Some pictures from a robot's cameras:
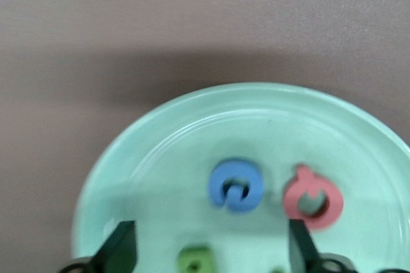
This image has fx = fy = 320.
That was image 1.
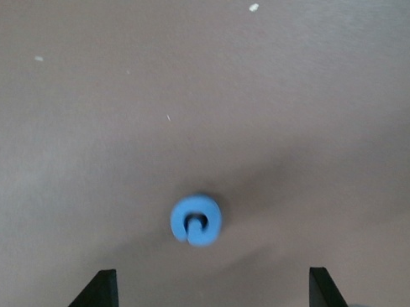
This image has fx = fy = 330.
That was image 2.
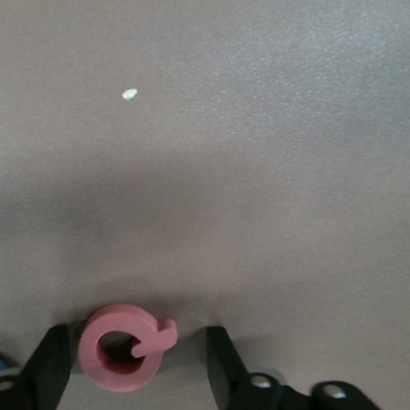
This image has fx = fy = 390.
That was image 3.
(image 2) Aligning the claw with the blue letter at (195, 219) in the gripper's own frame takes 1.3 cm left and 1.5 cm up.
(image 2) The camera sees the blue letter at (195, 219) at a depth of 20.3 cm.
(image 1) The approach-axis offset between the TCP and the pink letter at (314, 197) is 1.4 cm.
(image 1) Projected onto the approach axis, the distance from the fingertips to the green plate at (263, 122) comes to 1.3 cm.
